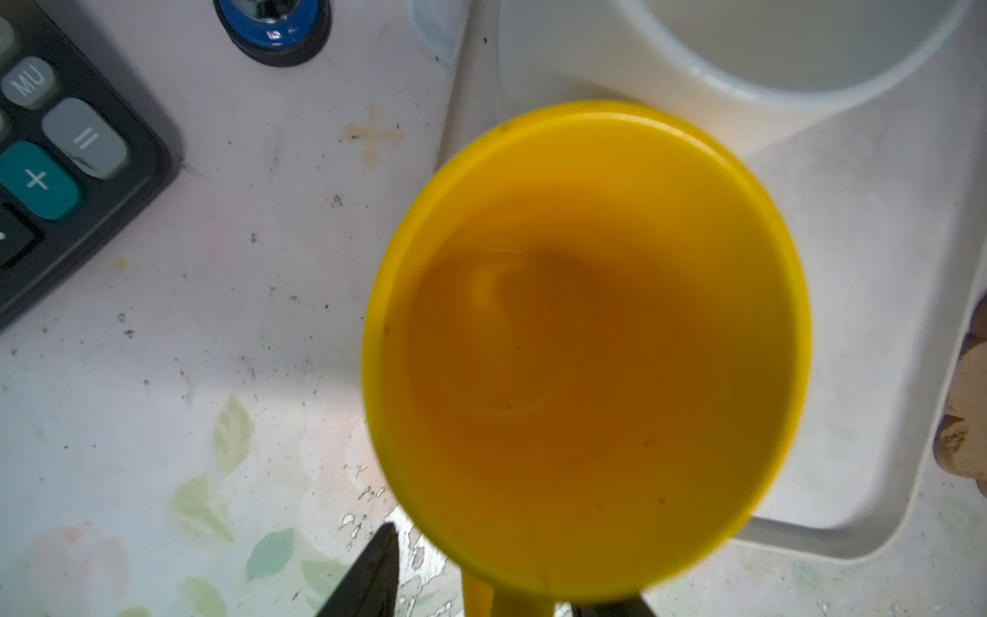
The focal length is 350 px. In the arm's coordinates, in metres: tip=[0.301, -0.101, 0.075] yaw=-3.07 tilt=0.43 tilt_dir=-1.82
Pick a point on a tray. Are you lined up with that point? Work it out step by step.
Tray: pixel (875, 187)
Going straight down, the gripper lands at: (456, 444)
Offset right in the image ≈ 0.211 m
Offset up in the image ≈ 0.115 m
Image right, in the arm's axes = (cos(yaw), sin(yaw)) = (cos(-3.07), sin(-3.07)) = (-0.997, -0.072)
Image up, in the arm's axes = (-sin(yaw), cos(yaw)) = (0.072, -0.997)
Move = offset right × image right + offset up × image up = 0.211 × (-0.997, -0.072) + 0.115 × (0.072, -0.997) = (-0.202, -0.130) m
Target = tip + move = (0.301, -0.101) + (-0.202, -0.130) = (0.099, -0.231) m
Length of the move = √((-0.202)² + (-0.130)²) = 0.240 m
Lined up (within 0.02 m)? 0.240 ≥ 0.02, so no
